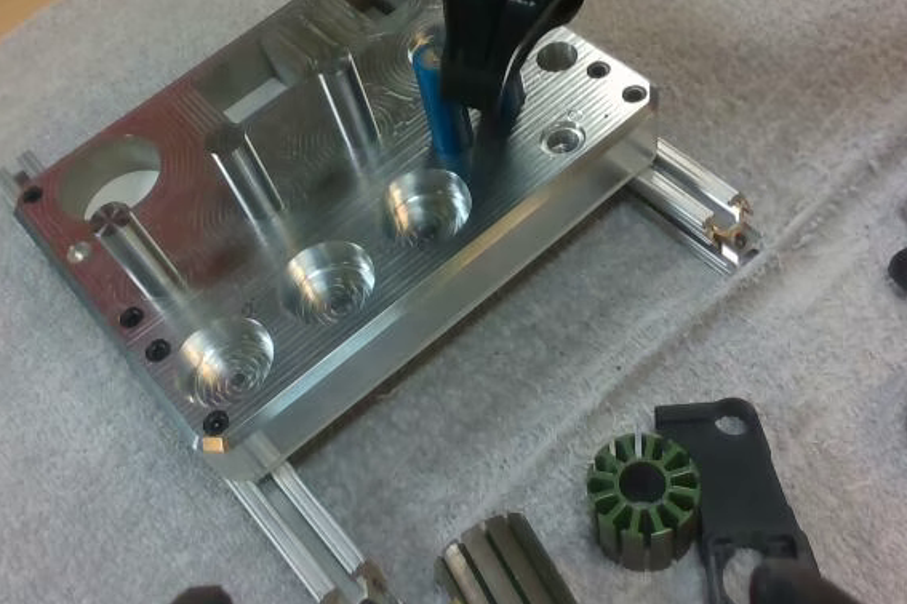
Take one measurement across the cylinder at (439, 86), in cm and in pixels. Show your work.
Physical size ≈ 4.6 cm
Edge pixels: (429, 45), (456, 154)
Size in the image = √((456 − 429)² + (154 − 45)²) = 112 px
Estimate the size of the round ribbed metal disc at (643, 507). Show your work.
Physical size ≈ 4.9 cm
Edge pixels: (643, 435), (643, 569)
Size in the image = 569 − 435 = 134 px
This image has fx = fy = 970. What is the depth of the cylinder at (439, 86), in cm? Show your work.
Depth = focal length × physical size / size in the image = 970 × 4.6 / 112 = 39.8 cm
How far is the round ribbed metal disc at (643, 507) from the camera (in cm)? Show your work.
Depth = focal length × physical size / size in the image = 970 × 4.9 / 134 = 35.5 cm
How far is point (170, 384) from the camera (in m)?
0.374
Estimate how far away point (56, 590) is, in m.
0.397
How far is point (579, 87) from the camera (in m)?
0.409
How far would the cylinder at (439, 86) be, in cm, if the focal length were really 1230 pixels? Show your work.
Depth = focal length × physical size / size in the image = 1230 × 4.6 / 112 = 50.5 cm
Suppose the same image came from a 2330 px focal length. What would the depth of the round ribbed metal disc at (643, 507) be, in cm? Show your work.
Depth = focal length × physical size / size in the image = 2330 × 4.9 / 134 = 85.2 cm
